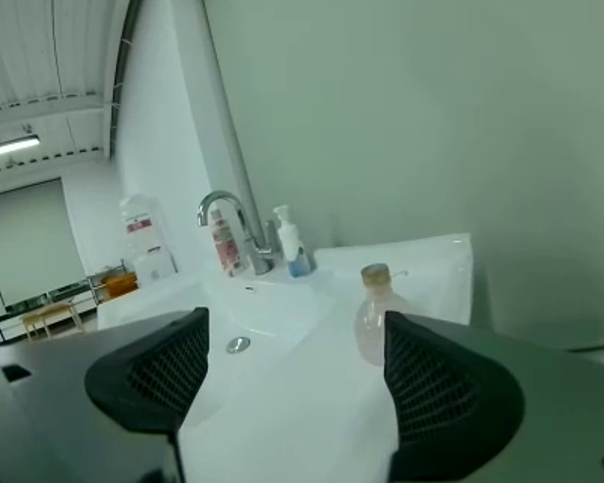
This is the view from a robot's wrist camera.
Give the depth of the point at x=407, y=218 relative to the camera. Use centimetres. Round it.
53 cm
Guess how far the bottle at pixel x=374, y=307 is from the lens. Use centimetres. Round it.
24 cm
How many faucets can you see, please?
There is one faucet.
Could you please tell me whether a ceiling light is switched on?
Yes, it is.
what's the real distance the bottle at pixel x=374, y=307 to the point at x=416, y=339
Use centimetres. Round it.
18 cm
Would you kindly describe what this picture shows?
A two-fingered black gripper is positioned in front of a white sink with a curved metal faucet and several bottles around it, in a room with pale walls.
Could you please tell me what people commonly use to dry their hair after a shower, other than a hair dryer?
A towel.
